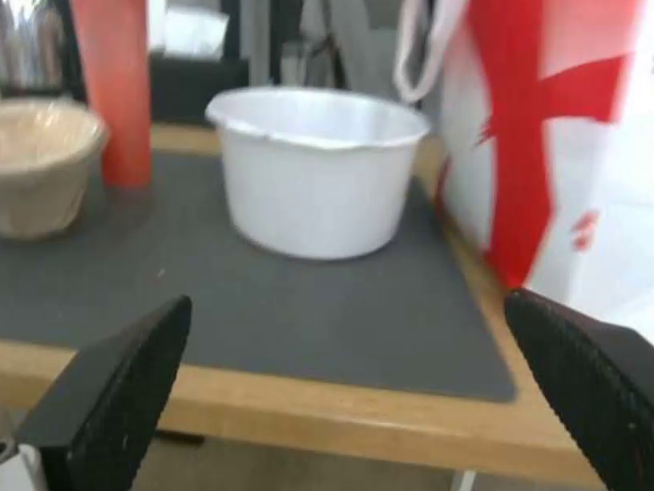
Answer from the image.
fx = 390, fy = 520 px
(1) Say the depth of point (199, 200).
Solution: 452 mm
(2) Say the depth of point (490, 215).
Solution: 338 mm
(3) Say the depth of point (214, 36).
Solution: 753 mm
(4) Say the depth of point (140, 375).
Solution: 88 mm
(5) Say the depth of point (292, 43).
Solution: 1870 mm
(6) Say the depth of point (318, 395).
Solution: 245 mm
